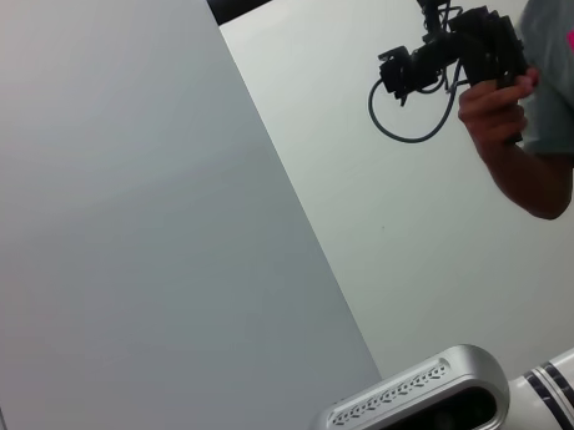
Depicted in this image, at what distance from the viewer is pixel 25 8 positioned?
38.59 inches

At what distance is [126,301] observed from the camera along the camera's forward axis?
901mm

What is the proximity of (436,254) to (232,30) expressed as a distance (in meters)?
1.24

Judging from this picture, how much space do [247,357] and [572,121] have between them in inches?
26.07

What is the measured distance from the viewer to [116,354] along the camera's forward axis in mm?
890

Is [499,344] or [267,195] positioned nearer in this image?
[267,195]

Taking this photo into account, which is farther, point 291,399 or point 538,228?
point 538,228

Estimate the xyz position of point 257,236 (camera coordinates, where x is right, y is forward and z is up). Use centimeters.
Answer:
(-3.5, 89.6, -2.5)

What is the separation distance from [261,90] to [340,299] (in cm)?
220.5

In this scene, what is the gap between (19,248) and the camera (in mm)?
929

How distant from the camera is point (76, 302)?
908 mm

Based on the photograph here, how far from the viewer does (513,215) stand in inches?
103.84

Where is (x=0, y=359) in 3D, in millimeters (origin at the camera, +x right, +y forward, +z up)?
(-345, 904, -175)

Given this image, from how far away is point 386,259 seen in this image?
2.69 meters

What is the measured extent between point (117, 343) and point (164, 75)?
1.100 feet

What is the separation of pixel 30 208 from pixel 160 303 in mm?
209

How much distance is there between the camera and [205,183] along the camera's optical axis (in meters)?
0.91

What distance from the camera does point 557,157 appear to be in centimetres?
120.5

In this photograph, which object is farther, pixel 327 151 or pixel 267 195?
pixel 327 151

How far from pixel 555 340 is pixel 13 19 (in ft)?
6.72

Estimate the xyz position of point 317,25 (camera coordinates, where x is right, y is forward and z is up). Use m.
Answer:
(0.120, 3.011, 0.750)
